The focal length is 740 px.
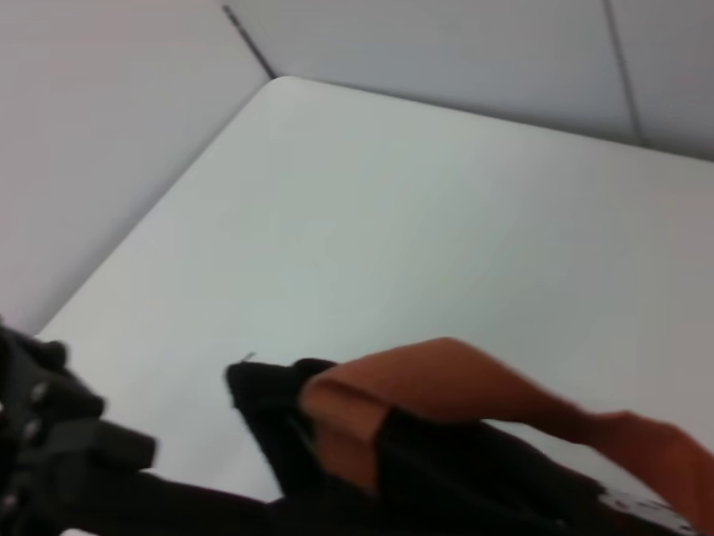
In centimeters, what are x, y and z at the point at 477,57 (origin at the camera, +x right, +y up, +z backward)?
(8.8, 15.5, -55.1)

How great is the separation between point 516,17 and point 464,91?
10.7 cm

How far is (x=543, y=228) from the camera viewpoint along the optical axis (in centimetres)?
48.9

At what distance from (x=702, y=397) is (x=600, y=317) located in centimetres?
7.3

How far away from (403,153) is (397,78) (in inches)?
3.17

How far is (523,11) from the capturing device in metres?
0.485

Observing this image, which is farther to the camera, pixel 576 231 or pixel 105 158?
pixel 105 158

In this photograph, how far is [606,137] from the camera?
20.88 inches

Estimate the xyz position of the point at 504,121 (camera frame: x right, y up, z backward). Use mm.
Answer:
(113, 112, -572)

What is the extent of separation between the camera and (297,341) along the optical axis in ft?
1.741

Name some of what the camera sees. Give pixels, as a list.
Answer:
- orange strap (453, 380)

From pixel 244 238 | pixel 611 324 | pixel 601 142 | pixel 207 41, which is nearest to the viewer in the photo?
pixel 611 324

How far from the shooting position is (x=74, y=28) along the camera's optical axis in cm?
65.9

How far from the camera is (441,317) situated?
485 millimetres

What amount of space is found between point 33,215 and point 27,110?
9.4cm

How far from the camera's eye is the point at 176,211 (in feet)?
2.313

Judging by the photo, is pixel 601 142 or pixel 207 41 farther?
pixel 207 41

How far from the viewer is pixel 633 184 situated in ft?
1.566
